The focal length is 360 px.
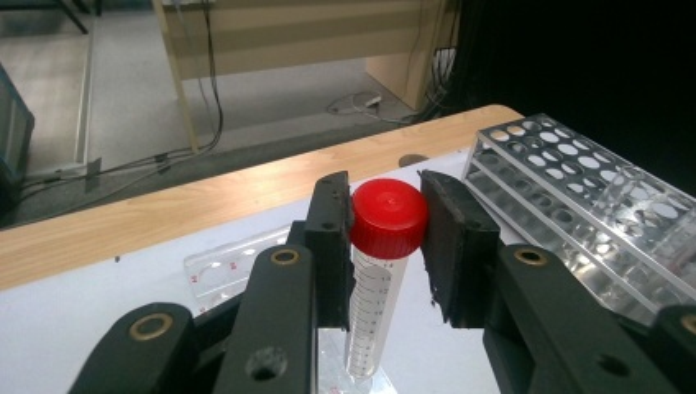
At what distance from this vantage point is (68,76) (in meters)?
2.05

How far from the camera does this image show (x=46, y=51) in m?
2.29

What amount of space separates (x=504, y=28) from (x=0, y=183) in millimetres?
1726

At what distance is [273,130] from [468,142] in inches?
52.91

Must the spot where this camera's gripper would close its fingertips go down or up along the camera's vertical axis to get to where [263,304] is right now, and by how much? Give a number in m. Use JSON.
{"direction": "down", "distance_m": 0.016}

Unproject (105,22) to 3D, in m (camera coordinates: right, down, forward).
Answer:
(-1.915, -1.385, 2.793)

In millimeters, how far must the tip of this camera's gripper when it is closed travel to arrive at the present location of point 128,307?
260

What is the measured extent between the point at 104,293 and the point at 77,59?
2.64m

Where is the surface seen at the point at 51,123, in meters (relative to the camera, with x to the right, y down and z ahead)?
(-1.401, -0.347, 1.670)

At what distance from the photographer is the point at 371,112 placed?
1.92 meters

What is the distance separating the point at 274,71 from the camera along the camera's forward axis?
7.341 feet

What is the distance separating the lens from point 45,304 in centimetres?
27.5

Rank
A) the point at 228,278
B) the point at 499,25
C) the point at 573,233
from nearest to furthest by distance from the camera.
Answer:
1. the point at 228,278
2. the point at 573,233
3. the point at 499,25

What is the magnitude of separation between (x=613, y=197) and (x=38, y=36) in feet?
11.21

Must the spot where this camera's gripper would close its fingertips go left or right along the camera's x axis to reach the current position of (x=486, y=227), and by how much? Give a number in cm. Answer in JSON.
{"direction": "right", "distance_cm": 2.0}

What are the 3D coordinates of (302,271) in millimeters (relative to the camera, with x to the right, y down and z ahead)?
(-9, 14, 69)

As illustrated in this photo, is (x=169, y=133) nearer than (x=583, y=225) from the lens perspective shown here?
No

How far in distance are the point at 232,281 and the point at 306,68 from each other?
2.28 m

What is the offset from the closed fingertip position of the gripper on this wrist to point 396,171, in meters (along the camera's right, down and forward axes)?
(0.048, -0.033, 0.315)

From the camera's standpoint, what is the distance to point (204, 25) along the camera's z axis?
1.22 m

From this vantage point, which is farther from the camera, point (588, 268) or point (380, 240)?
point (588, 268)

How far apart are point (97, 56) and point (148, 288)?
8.719 feet

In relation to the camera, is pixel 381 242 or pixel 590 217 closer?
pixel 381 242

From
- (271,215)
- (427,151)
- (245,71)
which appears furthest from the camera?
(245,71)

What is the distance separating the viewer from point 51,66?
212.9 cm

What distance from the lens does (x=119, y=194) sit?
52.54 inches

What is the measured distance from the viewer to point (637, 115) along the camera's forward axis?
34.03 inches
